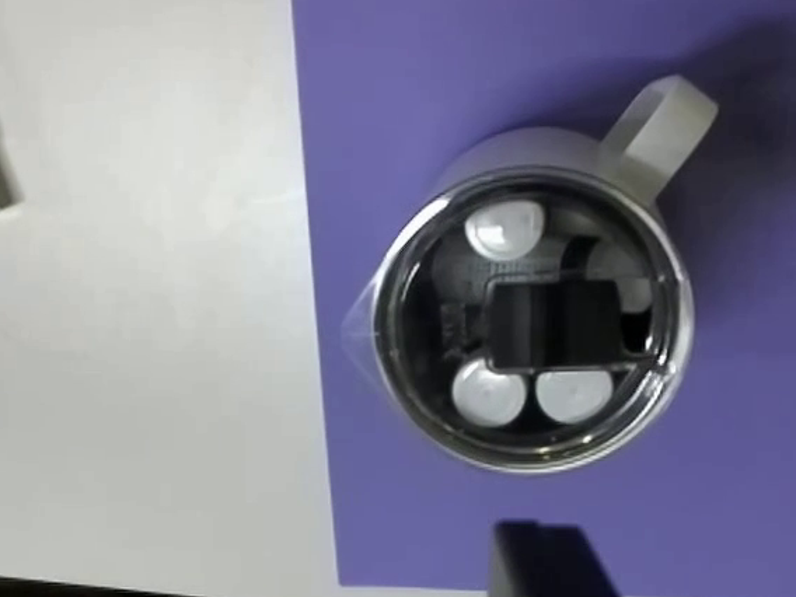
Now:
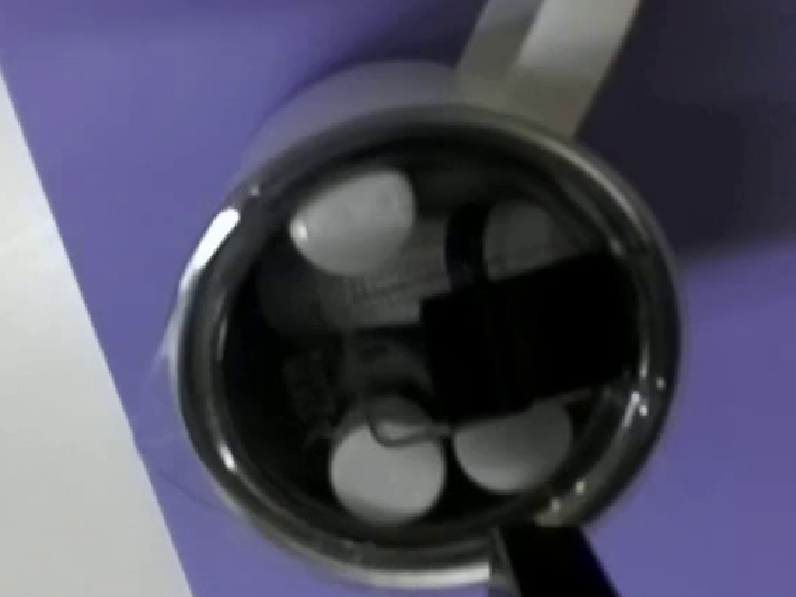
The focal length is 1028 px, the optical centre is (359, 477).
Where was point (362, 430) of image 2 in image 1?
[481, 359]
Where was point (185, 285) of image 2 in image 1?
[395, 246]
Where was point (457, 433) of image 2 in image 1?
[539, 375]
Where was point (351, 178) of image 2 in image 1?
[508, 201]
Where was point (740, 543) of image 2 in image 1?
[745, 533]
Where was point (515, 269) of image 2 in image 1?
[601, 278]
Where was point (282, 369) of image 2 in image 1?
[439, 310]
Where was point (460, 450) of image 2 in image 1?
[538, 386]
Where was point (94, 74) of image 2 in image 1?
[358, 96]
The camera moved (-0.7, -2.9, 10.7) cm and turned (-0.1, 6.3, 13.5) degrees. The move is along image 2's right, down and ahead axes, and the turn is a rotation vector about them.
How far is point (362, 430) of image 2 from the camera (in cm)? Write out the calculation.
Same point in image 1: (481, 359)
Lens distortion: small
With the camera's turn undone = (481, 359) rotated by (0.1, -6.3, -13.5) degrees = (338, 346)
Disparity in y = 346 - 430 = -84 px
Pixels from centre = 346 - 477 = -131 px
Depth = (focal length · move down - pixels from centre · move ahead) / disparity = (1028 · (-2.9) - (-131) · 10.7) / (-84) = (-2981.2 - (-1401.7)) / (-84) = -1579.5 / (-84) = 18.8 cm
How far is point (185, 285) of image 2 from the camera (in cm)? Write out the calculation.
Same point in image 1: (395, 246)
Lens distortion: small
With the camera's turn undone = (395, 246) rotated by (0.1, -6.3, -13.5) degrees = (227, 254)
Disparity in x = 227 - 185 = 42 px
Pixels from centre = 227 - 359 = -132 px
Depth = (focal length · move right - pixels from centre · move ahead) / disparity = (1028 · (-0.7) - (-132) · 10.7) / 42 = (-719.6 - (-1412.4)) / 42 = 692.8 / 42 = 16.5 cm
